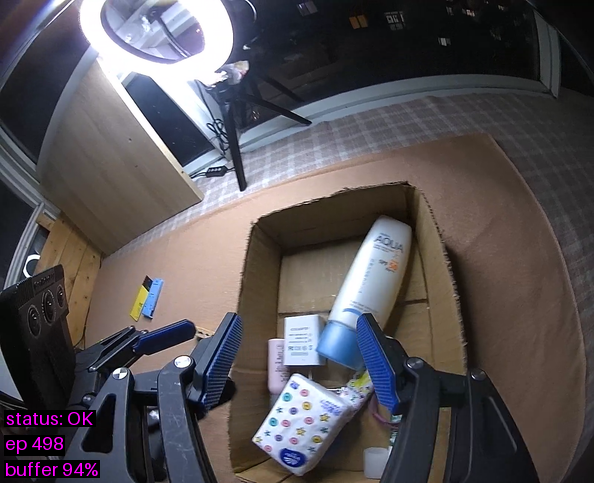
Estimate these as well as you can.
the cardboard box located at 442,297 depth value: 5.8 inches
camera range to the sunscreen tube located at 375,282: 7.2 inches
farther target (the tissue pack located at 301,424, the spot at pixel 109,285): the spot at pixel 109,285
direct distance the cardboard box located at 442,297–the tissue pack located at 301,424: 5.6 inches
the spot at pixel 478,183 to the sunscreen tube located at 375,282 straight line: 7.6 inches
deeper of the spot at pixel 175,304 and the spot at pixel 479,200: the spot at pixel 175,304
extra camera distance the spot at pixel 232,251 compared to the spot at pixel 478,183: 4.9 inches
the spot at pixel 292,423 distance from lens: 5.6 inches
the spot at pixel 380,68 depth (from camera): 12.6 inches
